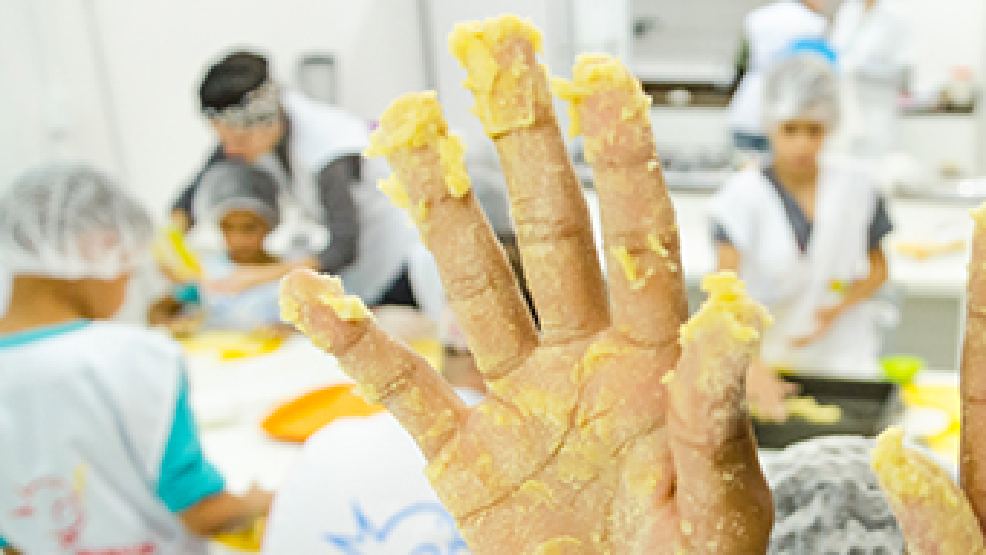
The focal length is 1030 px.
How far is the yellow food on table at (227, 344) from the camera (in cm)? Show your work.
Edge pixels: (180, 342), (286, 336)
True size ~ 29.6 cm
Apparent size = sqrt((286 - 180)**2 + (342 - 336)**2) = 106 px
Distance = focal length * true size / apparent size = 1030 * 29.6 / 106 = 287.6 cm
